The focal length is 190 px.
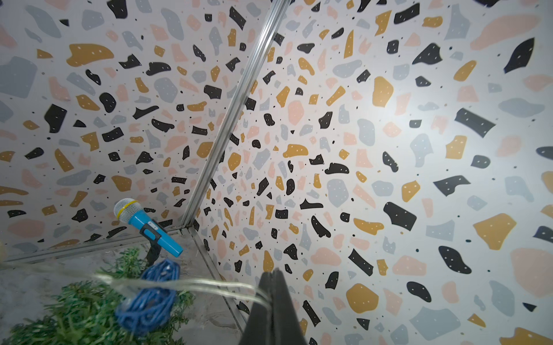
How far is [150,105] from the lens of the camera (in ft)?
1.663

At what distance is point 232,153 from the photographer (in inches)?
26.66

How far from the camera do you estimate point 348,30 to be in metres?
0.456

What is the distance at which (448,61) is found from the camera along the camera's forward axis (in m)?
0.352

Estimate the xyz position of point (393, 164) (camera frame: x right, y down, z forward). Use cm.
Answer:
(24.8, -1.2, 39.5)

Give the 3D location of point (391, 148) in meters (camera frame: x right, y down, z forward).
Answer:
(0.246, -0.044, 0.398)

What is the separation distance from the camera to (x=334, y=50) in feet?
1.555

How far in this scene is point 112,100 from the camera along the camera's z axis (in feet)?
1.480

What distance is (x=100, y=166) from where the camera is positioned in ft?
1.659

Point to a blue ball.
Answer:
(149,295)

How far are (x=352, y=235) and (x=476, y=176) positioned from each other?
0.233 metres

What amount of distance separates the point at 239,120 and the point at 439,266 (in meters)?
0.609

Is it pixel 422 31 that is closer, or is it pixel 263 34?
pixel 422 31

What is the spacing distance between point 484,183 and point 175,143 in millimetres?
719

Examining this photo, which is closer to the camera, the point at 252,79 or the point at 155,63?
the point at 155,63

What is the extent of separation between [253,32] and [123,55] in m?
0.340

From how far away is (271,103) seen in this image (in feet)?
1.910

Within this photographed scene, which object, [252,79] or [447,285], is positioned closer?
[447,285]
